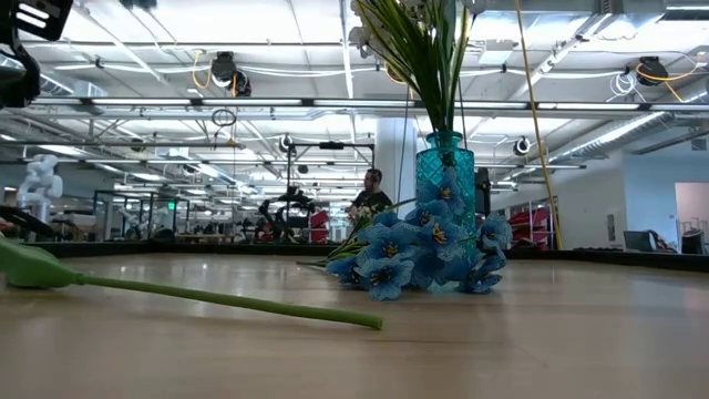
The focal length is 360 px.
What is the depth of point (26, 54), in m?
0.559
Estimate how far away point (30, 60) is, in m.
0.567
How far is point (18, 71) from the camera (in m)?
0.559
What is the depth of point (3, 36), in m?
0.521
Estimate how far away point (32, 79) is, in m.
0.573
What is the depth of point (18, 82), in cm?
54.4
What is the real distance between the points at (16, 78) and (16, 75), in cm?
0.8
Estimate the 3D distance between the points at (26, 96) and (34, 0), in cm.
33.9
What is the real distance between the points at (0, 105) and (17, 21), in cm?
27.7
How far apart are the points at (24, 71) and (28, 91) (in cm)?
3.0
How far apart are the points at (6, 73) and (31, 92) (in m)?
0.039
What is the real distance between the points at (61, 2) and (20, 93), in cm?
32.2
